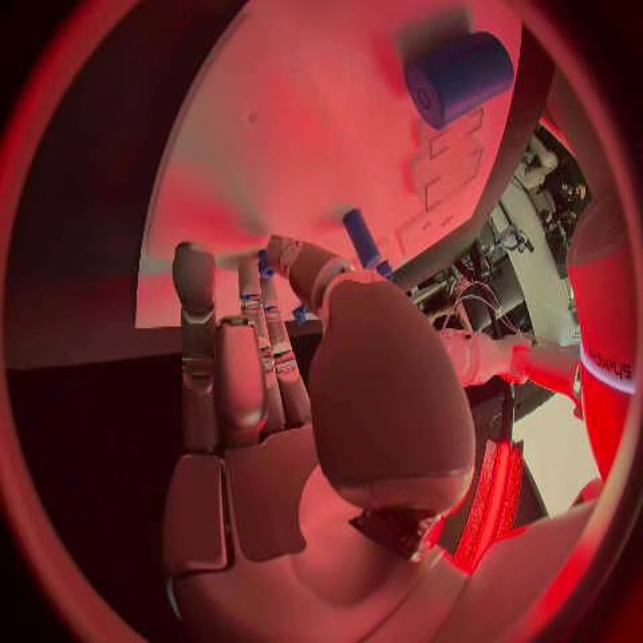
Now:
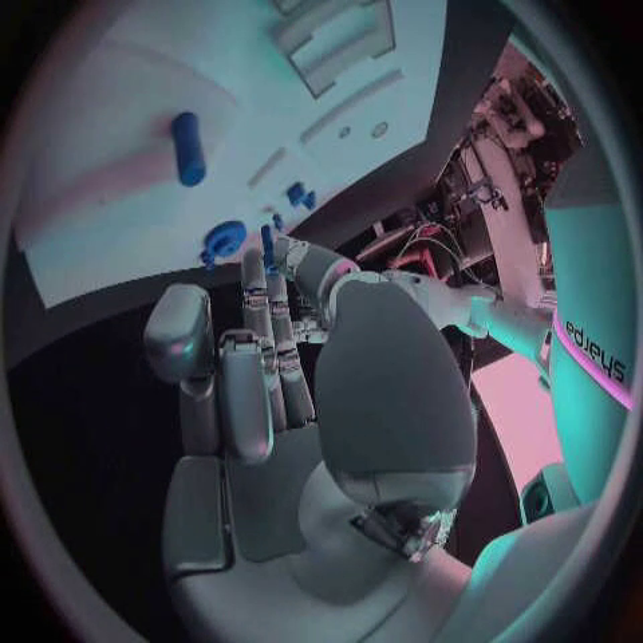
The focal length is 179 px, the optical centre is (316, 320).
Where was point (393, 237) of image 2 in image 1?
[426, 295]
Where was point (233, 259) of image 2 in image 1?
[310, 318]
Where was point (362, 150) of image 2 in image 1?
[430, 235]
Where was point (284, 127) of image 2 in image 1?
[394, 224]
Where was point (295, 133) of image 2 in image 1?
[398, 227]
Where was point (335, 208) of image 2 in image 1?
[396, 277]
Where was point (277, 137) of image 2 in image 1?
[387, 229]
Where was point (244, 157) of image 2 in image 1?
hidden
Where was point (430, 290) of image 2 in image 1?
[477, 345]
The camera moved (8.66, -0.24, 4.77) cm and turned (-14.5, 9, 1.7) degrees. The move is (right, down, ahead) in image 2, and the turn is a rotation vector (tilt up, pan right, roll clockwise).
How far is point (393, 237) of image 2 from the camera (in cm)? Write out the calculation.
Same point in image 1: (426, 295)
Lens distortion: too large to triangulate
Estimated depth ≈ 146.7 cm
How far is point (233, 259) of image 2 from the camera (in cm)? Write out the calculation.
Same point in image 1: (310, 318)
Lens distortion: too large to triangulate
Estimated depth ≈ 31.7 cm
